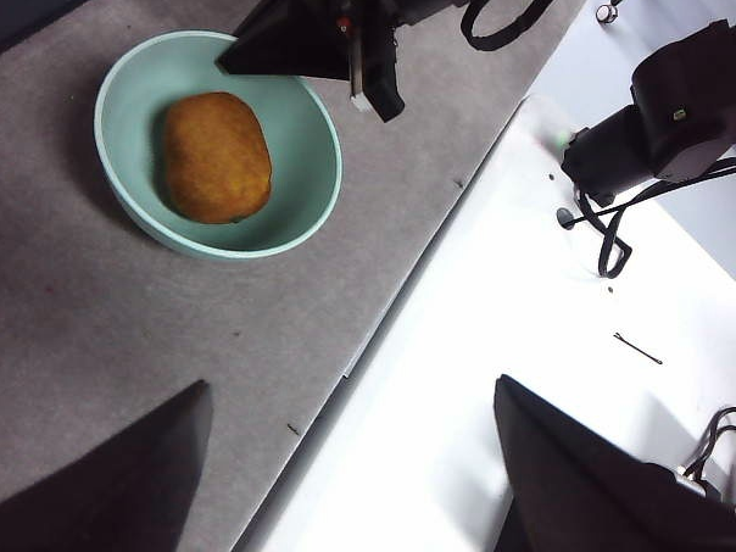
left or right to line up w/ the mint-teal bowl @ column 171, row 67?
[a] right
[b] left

b

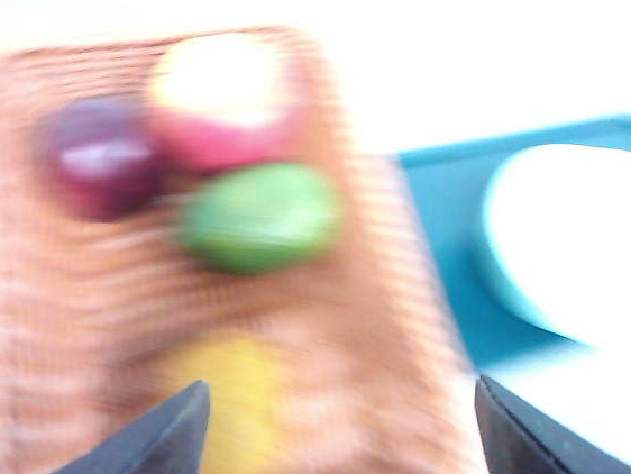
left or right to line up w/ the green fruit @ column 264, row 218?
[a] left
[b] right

a

